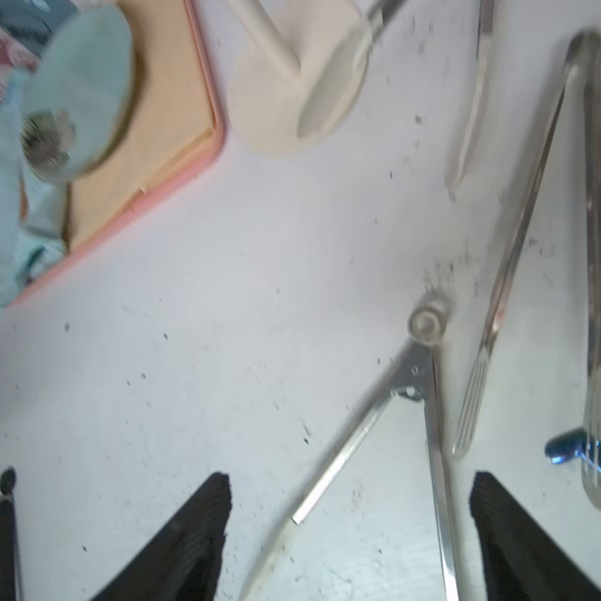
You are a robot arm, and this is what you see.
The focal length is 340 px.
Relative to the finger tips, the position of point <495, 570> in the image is lower.
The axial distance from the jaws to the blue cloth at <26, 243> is 26.8 cm.
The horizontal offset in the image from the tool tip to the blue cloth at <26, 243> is 33.3 cm to the left.
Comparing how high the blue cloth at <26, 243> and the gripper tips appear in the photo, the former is higher.
